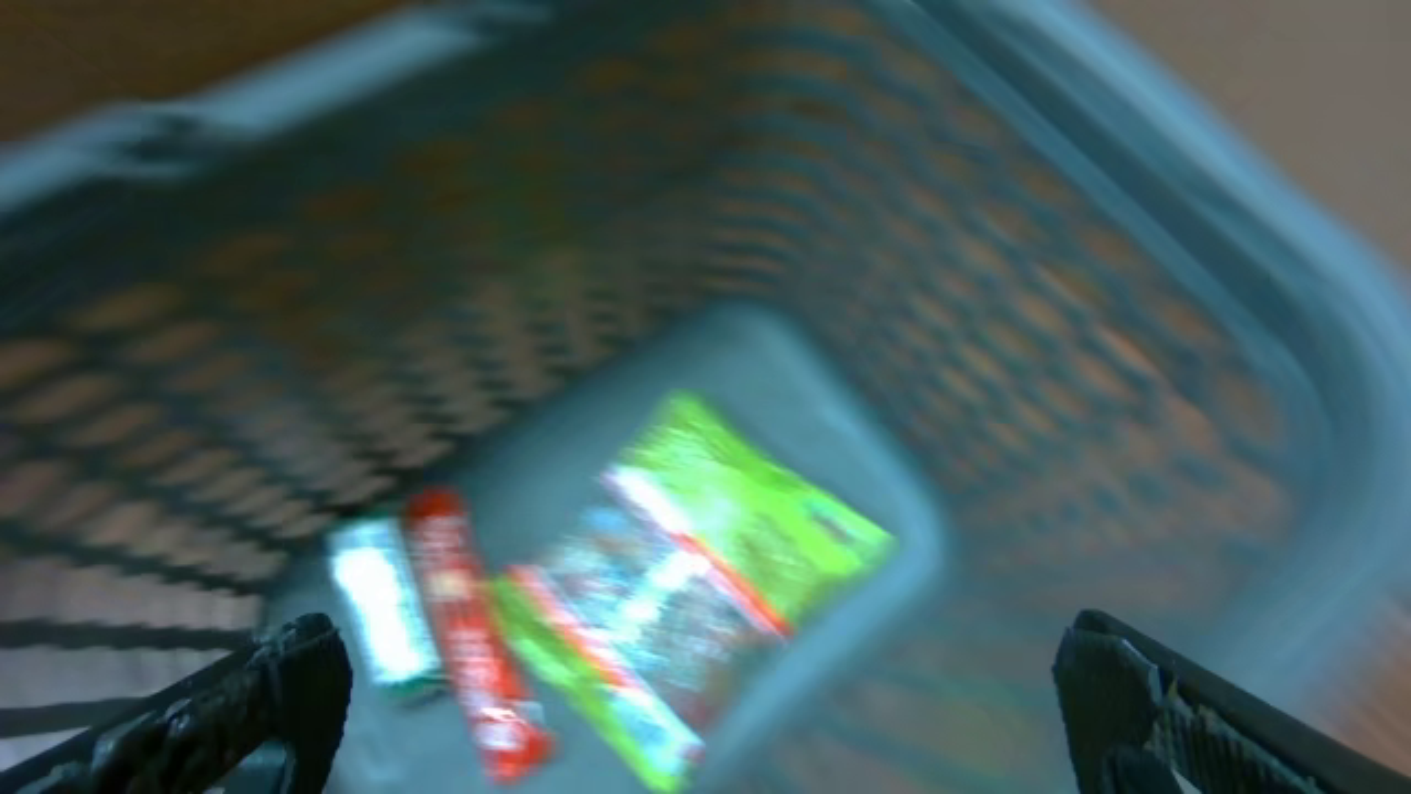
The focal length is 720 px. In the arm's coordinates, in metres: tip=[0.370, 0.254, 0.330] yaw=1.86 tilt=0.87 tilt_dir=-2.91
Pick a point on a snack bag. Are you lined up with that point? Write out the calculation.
Snack bag: at (713, 548)
Where the gripper would land if lowered vertically: (667, 694)
Offset right in the picture ~ 0.024 m
Offset up in the picture ~ 0.076 m
Picture right, in the arm's axes = (cos(yaw), sin(yaw)) = (cos(1.86), sin(1.86)) = (-0.285, 0.958)
Picture up, in the arm's axes = (-sin(yaw), cos(yaw)) = (-0.958, -0.285)
Move = offset right * picture right + offset up * picture up = 0.024 * (-0.285, 0.958) + 0.076 * (-0.958, -0.285) = (-0.080, 0.001) m
Target = tip + move = (0.370, 0.254) + (-0.080, 0.001) = (0.290, 0.255) m
Distance to move = sqrt((-0.080)**2 + 0.001**2) = 0.080 m
Lined up (within 0.02 m)? 0.080 >= 0.02, so no
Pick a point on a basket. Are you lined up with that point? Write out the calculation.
Basket: at (336, 256)
Where the gripper would land if lowered vertically: (667, 694)
Offset right in the picture ~ -0.128 m
Offset up in the picture ~ 0.144 m
Picture right, in the arm's axes = (cos(yaw), sin(yaw)) = (cos(1.86), sin(1.86)) = (-0.285, 0.958)
Picture up, in the arm's axes = (-sin(yaw), cos(yaw)) = (-0.958, -0.285)
Move = offset right * picture right + offset up * picture up = -0.128 * (-0.285, 0.958) + 0.144 * (-0.958, -0.285) = (-0.101, -0.164) m
Target = tip + move = (0.370, 0.254) + (-0.101, -0.164) = (0.269, 0.090) m
Distance to move = sqrt((-0.101)**2 + (-0.164)**2) = 0.193 m
Lined up (within 0.02 m)? 0.193 >= 0.02, so no
